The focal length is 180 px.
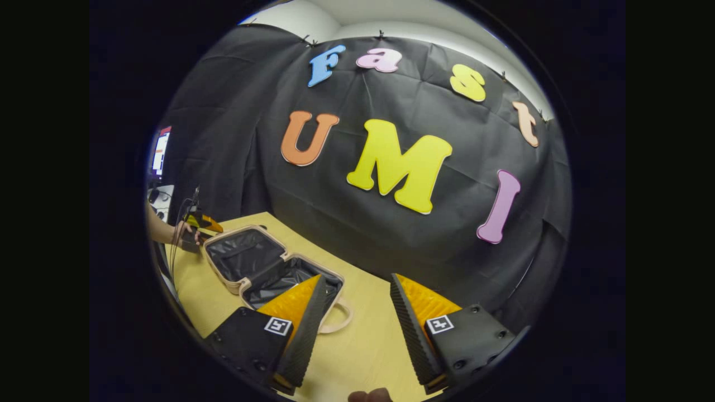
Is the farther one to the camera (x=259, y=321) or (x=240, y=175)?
(x=240, y=175)

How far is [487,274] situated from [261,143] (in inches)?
48.01

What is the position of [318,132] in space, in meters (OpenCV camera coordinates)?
(-0.156, -0.419, 0.701)

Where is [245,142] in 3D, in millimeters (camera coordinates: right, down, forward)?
(-530, -418, 705)

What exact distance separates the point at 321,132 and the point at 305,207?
15.69 inches

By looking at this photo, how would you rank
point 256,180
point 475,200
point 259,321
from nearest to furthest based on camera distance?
point 259,321 → point 475,200 → point 256,180

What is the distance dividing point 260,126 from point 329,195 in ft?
1.719

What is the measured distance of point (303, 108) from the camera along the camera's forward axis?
0.654 meters

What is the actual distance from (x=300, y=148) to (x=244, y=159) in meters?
0.305

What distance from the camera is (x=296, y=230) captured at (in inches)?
35.07

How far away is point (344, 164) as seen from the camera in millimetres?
740

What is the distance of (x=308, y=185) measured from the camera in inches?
31.70

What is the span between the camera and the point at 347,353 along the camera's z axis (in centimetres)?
35.2

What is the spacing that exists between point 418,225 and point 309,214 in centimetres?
49.7

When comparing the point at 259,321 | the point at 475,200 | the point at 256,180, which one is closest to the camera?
the point at 259,321

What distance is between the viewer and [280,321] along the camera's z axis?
71mm

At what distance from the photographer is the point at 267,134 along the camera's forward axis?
0.698 metres

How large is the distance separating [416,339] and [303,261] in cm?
59.0

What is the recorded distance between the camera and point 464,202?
589 millimetres

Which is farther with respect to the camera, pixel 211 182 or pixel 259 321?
pixel 211 182

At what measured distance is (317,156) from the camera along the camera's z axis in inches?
29.32

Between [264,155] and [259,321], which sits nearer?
[259,321]

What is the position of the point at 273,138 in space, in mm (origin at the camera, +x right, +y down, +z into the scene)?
(-369, -412, 705)
